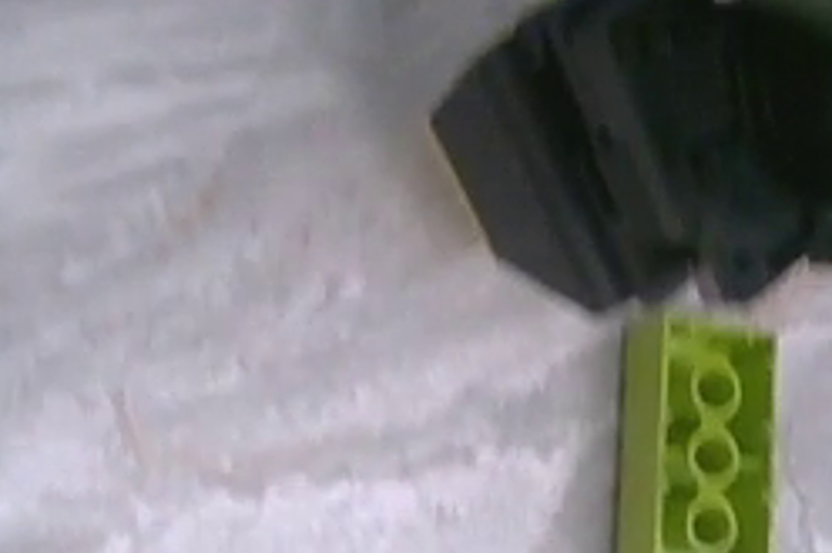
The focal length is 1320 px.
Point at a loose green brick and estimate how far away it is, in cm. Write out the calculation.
Location: (696, 454)
Opposite edges: (617, 450), (775, 456)
Span in pixels = √((775 - 617)² + (456 - 450)²) = 158 px
Physical span ≈ 3.8 cm
Distance = focal length × physical span / span in pixels = 1320 × 3.8 / 158 = 31.7 cm
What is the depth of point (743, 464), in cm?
31.8
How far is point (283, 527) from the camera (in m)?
0.289
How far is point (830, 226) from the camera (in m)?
0.246
